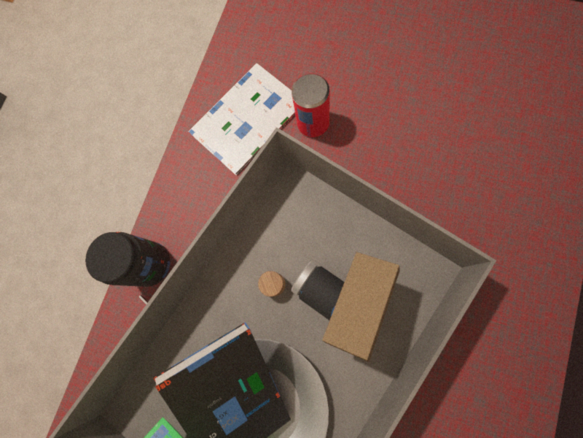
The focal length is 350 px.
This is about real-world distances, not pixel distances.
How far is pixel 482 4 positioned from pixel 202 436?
37.75 inches

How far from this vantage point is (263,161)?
62.0cm

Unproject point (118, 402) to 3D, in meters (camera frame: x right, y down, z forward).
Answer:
(-0.316, 0.335, 0.641)

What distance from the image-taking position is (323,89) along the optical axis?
600mm

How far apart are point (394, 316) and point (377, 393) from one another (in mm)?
131

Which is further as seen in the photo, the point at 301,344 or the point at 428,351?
the point at 301,344

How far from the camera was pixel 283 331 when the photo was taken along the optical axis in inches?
25.09

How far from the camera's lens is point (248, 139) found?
0.72m

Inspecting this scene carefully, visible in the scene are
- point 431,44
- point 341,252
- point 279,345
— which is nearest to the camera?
point 279,345

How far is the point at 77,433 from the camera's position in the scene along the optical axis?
56.7cm

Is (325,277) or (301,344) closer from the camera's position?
(325,277)

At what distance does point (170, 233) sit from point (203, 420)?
0.35m

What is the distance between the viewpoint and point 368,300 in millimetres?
512

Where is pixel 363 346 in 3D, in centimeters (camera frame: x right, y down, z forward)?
(9.9, 17.6, 48.6)

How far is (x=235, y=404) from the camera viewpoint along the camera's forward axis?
0.53 m

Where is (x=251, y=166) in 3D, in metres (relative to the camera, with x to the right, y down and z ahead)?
(-0.068, -0.088, 0.586)

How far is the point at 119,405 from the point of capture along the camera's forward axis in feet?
2.10

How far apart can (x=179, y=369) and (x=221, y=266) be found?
0.747ft

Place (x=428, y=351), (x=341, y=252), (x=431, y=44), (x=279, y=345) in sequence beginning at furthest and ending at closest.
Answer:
(x=431, y=44), (x=341, y=252), (x=279, y=345), (x=428, y=351)

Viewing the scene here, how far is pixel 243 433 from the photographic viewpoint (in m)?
0.55

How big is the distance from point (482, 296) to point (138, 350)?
614 mm
